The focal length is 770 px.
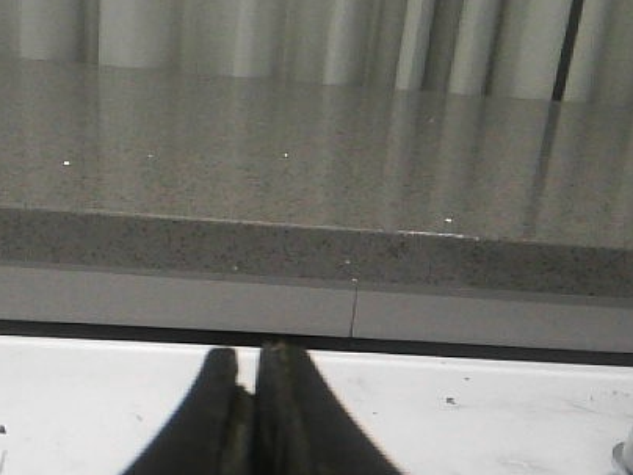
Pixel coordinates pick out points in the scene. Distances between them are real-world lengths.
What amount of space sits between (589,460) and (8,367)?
0.364 meters

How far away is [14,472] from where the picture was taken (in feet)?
1.298

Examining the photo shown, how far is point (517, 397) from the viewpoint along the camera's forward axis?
0.532 m

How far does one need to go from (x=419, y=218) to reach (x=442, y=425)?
0.151 m

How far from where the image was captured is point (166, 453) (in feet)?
0.283

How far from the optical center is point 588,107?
113.0 centimetres

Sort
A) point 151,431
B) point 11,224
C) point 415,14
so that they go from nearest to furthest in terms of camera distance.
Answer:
point 151,431 < point 11,224 < point 415,14

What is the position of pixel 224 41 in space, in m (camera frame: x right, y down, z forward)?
(-0.132, -0.281, 1.094)

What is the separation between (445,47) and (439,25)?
33 mm

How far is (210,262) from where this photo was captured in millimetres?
527

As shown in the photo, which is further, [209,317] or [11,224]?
[209,317]

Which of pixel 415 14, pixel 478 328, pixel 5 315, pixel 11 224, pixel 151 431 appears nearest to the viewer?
pixel 151 431

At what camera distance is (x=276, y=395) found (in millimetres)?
102

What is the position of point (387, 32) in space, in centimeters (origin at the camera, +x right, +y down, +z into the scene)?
(10.3, -29.9, 112.8)

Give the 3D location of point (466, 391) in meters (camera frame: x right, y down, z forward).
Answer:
(0.101, 0.104, 0.531)

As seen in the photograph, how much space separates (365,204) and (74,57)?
0.650 meters

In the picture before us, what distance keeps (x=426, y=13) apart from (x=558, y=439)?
2.487 ft

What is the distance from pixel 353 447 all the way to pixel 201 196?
47.8cm

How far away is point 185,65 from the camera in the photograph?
1.115 meters

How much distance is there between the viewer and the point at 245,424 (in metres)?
0.102

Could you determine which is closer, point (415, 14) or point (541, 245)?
point (541, 245)

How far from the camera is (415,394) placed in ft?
1.711

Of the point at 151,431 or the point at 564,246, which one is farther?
the point at 564,246
